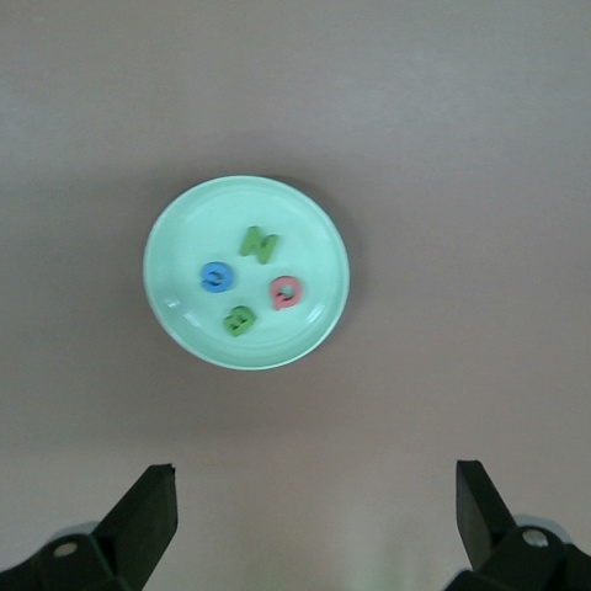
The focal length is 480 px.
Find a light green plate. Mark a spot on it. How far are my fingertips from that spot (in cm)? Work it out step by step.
Where the fingertips would meet: pixel (316, 470), depth ≈ 16.4 cm
Light green plate: pixel (203, 227), depth ≈ 47.1 cm
Ahead = object depth - fingertip depth = 47.1 - 16.4 = 30.7 cm
Right of the fingertips ≈ -13.2 cm
Down from the fingertips ≈ -12.9 cm
Distance = sqrt(ahead^2 + right^2 + down^2) = sqrt(30.7^2 + (-13.2)^2 + (-12.9)^2) = 35.8 cm
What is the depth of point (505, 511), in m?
0.117
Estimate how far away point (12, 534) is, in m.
0.581
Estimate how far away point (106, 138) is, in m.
0.446
